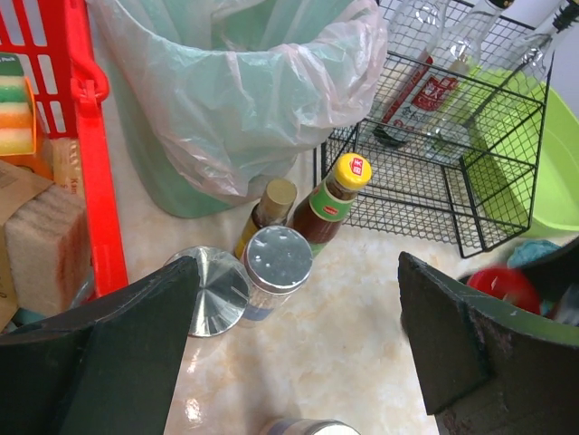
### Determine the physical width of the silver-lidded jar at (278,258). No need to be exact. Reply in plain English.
About 47 millimetres, judging by the image.

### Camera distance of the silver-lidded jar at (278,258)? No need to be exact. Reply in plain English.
I'd estimate 291 millimetres.

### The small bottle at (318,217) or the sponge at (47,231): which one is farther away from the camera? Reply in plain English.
That would be the small bottle.

